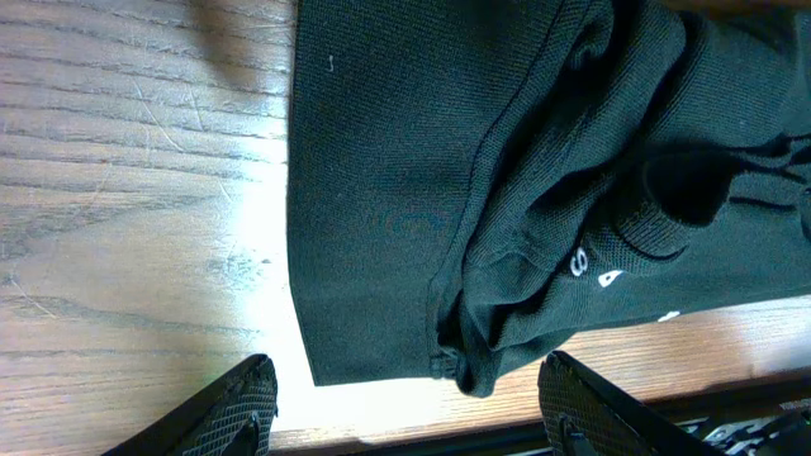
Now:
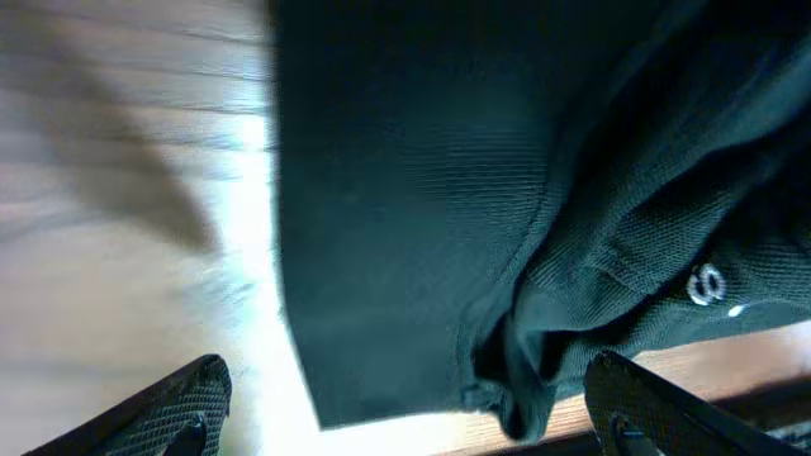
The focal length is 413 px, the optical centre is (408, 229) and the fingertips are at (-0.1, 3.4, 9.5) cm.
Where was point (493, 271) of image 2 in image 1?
[441, 252]
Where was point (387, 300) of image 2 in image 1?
[368, 275]
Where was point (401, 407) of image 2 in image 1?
[381, 370]
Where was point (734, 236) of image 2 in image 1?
[590, 227]
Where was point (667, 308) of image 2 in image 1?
[561, 281]
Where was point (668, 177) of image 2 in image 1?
[543, 188]
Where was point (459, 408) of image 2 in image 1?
[428, 374]
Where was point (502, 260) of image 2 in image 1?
[446, 244]
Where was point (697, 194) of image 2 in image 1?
[567, 199]
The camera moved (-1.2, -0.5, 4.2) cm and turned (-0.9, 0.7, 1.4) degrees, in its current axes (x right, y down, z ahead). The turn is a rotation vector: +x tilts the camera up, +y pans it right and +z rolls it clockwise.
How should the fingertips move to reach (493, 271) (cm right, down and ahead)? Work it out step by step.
Same point in image 1: (441, 252)
Lens distortion: small
Without the rotation = (441, 252) rotated by (0.9, -0.7, -1.4) degrees = (436, 245)
Parallax in x = 436 - 493 = -57 px
Pixels from centre = 436 - 408 = 28 px
Depth = (focal length * move right - pixels from centre * move ahead) / parallax = (413 * (-1.2) - 28 * 4.2) / (-57) = (-495.6 - 117.6) / (-57) = -613.2 / (-57) = 10.8 cm
Right of the camera = (x - centre x) * depth / focal length = (493 - 408) * 10.8 / 413 = 2.2 cm
Down from the camera = (y - centre y) * depth / focal length = (271 - 229) * 10.8 / 413 = 1.1 cm
From the fingertips = (right, down, depth) - fingertips = (2.2, 1.1, 10.8) - (-0.1, 3.4, 9.5) = (2.3, -2.3, 1.3) cm
Is that point where the fingertips would close? no
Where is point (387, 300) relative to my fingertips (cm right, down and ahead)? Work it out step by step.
Same point in image 1: (368, 275)
Lens distortion: small
Without the rotation = (368, 275) rotated by (0.9, -0.7, -1.4) degrees = (364, 270)
Parallax in y = 270 - 300 = -30 px
Pixels from centre = 270 - 229 = 41 px
Depth = (focal length * move down - pixels from centre * move ahead) / parallax = (413 * (-0.5) - 41 * 4.2) / (-30) = (-206.5 - 172.2) / (-30) = -378.7 / (-30) = 12.6 cm
Right of the camera = (x - centre x) * depth / focal length = (387 - 408) * 12.6 / 413 = -0.6 cm
Down from the camera = (y - centre y) * depth / focal length = (300 - 229) * 12.6 / 413 = 2.2 cm
From the fingertips = (right, down, depth) - fingertips = (-0.6, 2.2, 12.6) - (-0.1, 3.4, 9.5) = (-0.5, -1.2, 3.1) cm
Is that point where the fingertips would close? no
